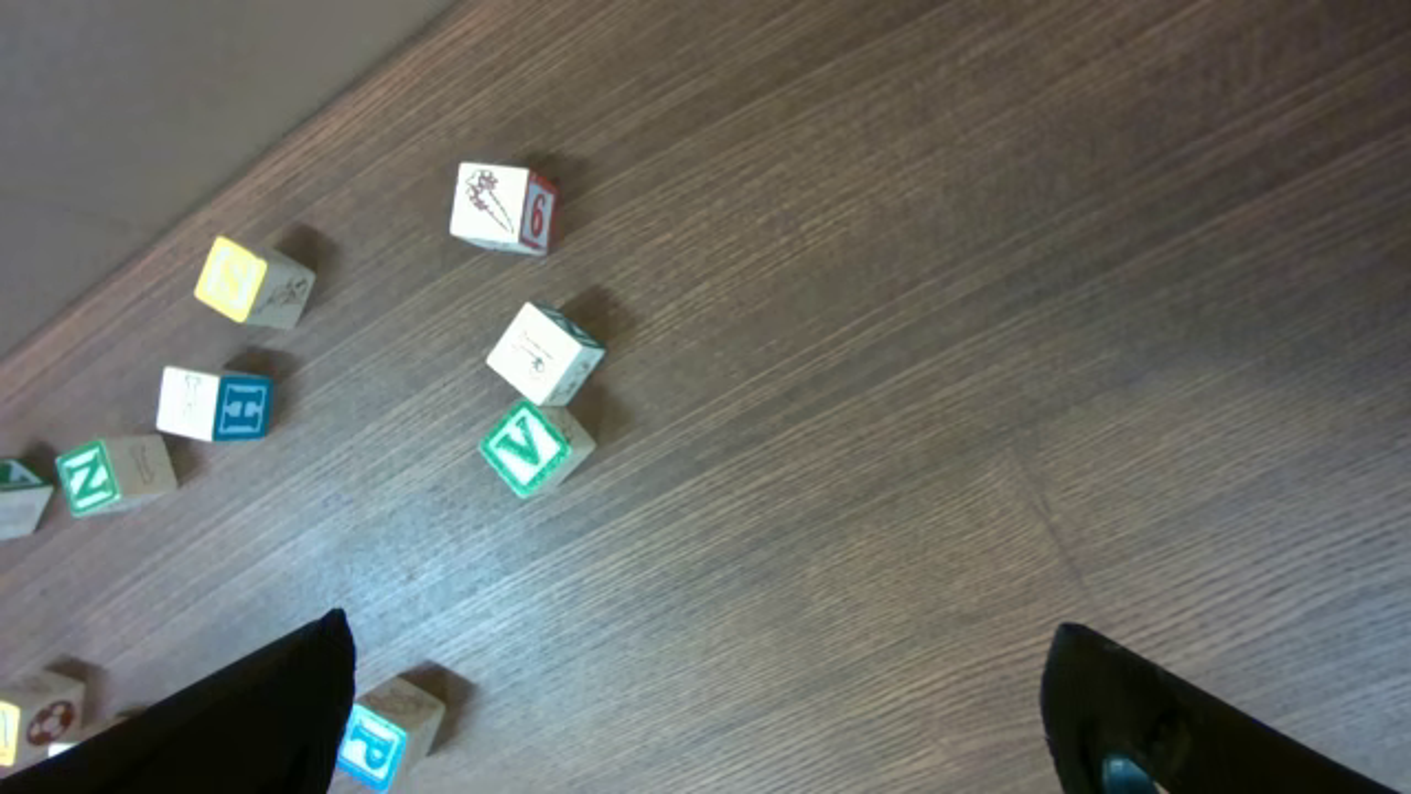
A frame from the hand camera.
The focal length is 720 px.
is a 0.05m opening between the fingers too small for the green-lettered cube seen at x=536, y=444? no
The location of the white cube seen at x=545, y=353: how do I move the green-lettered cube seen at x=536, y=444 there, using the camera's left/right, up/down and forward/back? right: 0.004m, then up: 0.035m, then back: 0.001m
